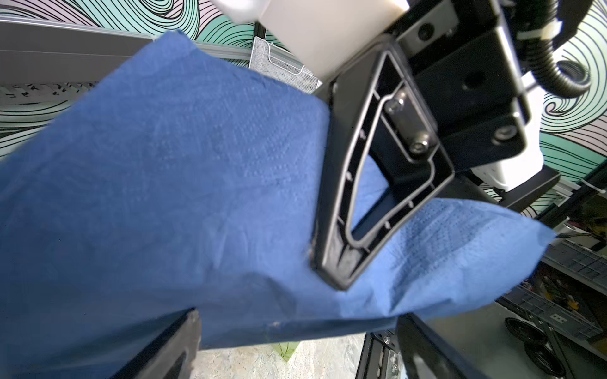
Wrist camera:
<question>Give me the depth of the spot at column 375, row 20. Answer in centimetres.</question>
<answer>Seen from the camera, the spot at column 375, row 20 lies at a depth of 9 cm.</answer>
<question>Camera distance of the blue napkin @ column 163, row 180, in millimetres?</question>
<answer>Seen from the camera, the blue napkin @ column 163, row 180 lies at a depth of 67 mm.</answer>
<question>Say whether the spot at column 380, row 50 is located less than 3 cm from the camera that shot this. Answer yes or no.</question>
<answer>no</answer>
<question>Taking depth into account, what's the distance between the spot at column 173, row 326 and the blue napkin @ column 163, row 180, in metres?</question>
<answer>In the real scene, the spot at column 173, row 326 and the blue napkin @ column 163, row 180 are separated by 0.05 m, point to point.</answer>
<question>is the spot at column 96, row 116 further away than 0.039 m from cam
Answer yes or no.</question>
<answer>yes</answer>
